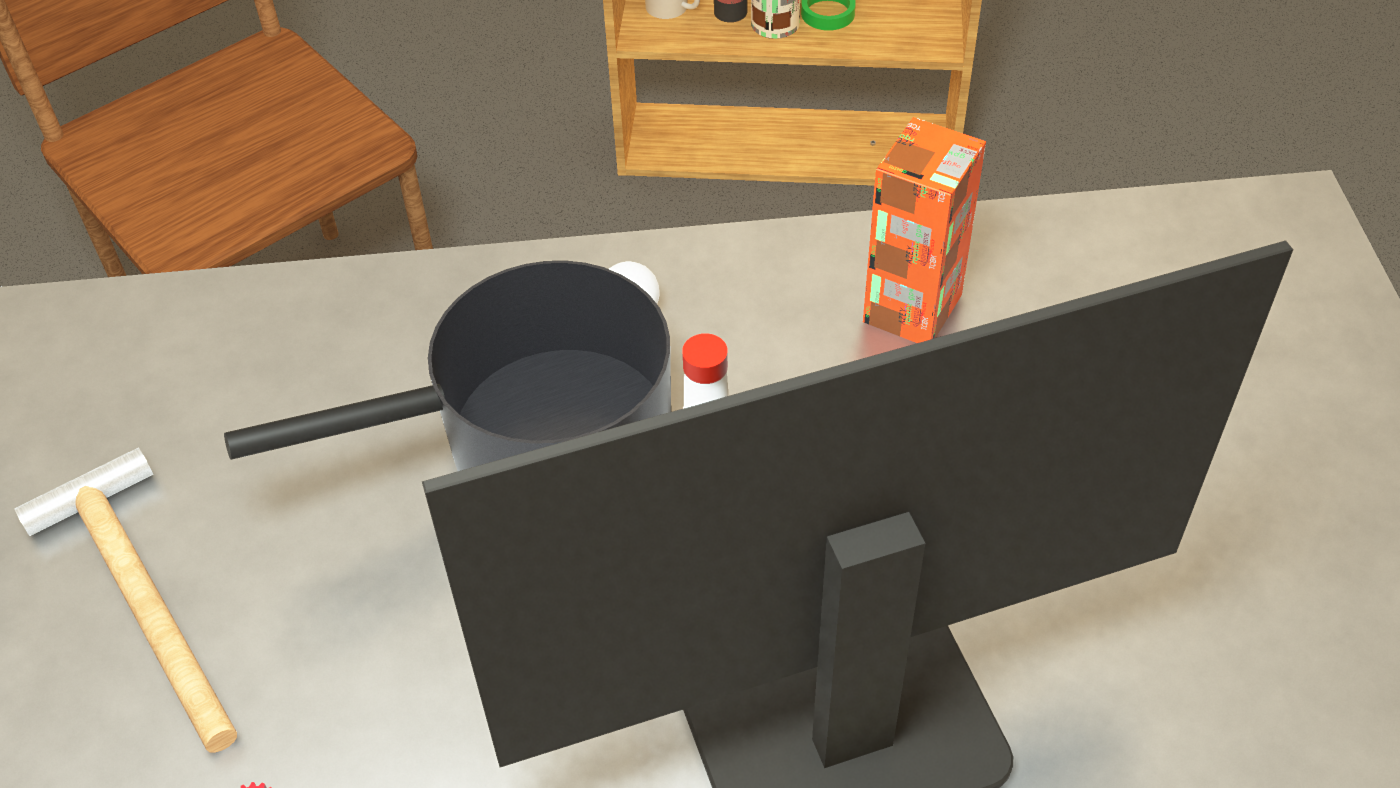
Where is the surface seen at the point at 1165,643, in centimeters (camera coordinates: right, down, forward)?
(36.6, 19.6, 122.2)

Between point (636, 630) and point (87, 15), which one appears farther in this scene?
point (87, 15)

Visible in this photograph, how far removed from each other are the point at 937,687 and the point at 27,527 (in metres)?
0.759

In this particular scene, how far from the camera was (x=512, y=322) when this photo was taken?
1382mm

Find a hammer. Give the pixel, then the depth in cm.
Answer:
(135, 584), 124.8 cm

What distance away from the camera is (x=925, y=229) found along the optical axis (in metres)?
1.316

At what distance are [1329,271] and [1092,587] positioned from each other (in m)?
0.446

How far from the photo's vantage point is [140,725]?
47.10 inches

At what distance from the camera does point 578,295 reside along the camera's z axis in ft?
4.492

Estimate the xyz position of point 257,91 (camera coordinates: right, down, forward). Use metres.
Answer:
(-0.688, -0.470, 2.415)

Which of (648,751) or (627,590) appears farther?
(648,751)

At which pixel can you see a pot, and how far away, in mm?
(518,368), 1412 mm

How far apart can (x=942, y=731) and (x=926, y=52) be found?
69.47 inches

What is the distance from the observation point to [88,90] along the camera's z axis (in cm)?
314.4

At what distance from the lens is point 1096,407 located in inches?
37.46

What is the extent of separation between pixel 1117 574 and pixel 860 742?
277 mm

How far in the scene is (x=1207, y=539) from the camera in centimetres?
128.3

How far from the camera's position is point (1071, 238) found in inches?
59.34
